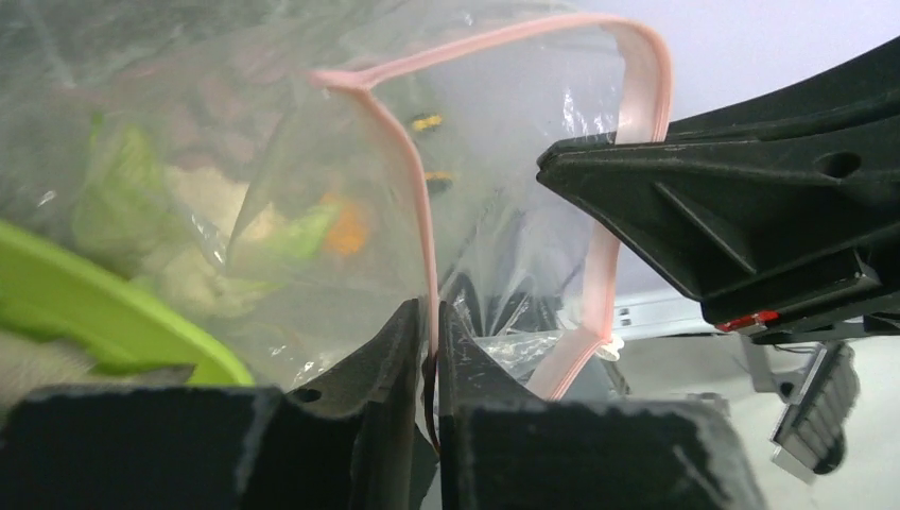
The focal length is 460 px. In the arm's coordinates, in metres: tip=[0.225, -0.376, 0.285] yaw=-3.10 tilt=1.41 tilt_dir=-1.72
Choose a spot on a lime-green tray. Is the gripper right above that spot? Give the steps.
Lime-green tray: pixel (67, 298)
Spot straight below the gripper: (159, 382)
Offset right in the image: about -0.061 m
Offset up in the image: about 0.036 m
Image right, in the arm's axes = (cos(yaw), sin(yaw)) = (cos(-3.10), sin(-3.10)) = (-0.999, -0.042)
Image up, in the arm's axes = (-sin(yaw), cos(yaw)) = (0.042, -0.999)
Move = offset right * image right + offset up * image up = -0.061 * (-0.999, -0.042) + 0.036 * (0.042, -0.999) = (0.062, -0.033) m
Goal = tip + move = (0.225, -0.376) + (0.062, -0.033) = (0.287, -0.409) m
Distance to move = sqrt(0.062^2 + (-0.033)^2) = 0.070 m
Lined up (within 0.02 m)? 0.070 >= 0.02, so no
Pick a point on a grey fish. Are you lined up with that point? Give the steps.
Grey fish: pixel (38, 363)
Spot straight below the gripper: (159, 382)
Offset right in the image: about -0.060 m
Offset up in the image: about 0.001 m
Image right, in the arm's axes = (cos(yaw), sin(yaw)) = (cos(-3.10), sin(-3.10)) = (-0.999, -0.042)
Image up, in the arm's axes = (-sin(yaw), cos(yaw)) = (0.042, -0.999)
Move = offset right * image right + offset up * image up = -0.060 * (-0.999, -0.042) + 0.001 * (0.042, -0.999) = (0.060, 0.002) m
Goal = tip + move = (0.225, -0.376) + (0.060, 0.002) = (0.285, -0.374) m
Distance to move = sqrt(0.060^2 + 0.002^2) = 0.060 m
Lined up (within 0.02 m)? 0.060 >= 0.02, so no
